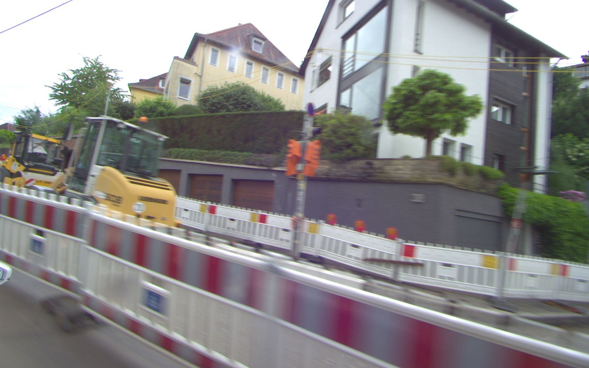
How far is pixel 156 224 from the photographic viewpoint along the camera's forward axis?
230 inches

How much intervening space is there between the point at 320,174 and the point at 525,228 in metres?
7.52

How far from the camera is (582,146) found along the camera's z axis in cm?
1804

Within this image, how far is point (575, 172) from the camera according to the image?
637 inches

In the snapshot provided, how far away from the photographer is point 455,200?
28.2ft

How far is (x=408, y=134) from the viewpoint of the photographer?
10.4m

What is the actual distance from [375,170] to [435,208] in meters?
2.10

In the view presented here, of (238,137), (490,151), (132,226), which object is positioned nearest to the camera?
(132,226)

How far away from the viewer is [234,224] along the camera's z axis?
10040mm

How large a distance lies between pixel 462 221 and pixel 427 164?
6.23 ft

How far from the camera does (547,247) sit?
1097cm

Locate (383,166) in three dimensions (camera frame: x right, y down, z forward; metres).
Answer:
(2.74, -0.78, 9.45)

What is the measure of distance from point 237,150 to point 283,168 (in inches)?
104

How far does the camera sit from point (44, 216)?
3276mm

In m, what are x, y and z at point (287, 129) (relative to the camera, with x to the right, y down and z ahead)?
(-0.33, -2.31, 11.55)

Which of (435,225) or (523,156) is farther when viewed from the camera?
(523,156)

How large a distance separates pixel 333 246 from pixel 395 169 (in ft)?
10.00

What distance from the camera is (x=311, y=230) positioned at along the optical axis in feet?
28.4

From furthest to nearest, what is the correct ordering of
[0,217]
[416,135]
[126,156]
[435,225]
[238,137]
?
[238,137] → [416,135] → [435,225] → [126,156] → [0,217]

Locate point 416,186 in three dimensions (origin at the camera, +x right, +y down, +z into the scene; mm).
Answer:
(3464, -153, 8703)

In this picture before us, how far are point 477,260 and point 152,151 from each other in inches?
304

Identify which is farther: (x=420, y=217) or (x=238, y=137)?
(x=238, y=137)

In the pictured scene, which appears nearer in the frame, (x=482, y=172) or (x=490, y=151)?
(x=482, y=172)
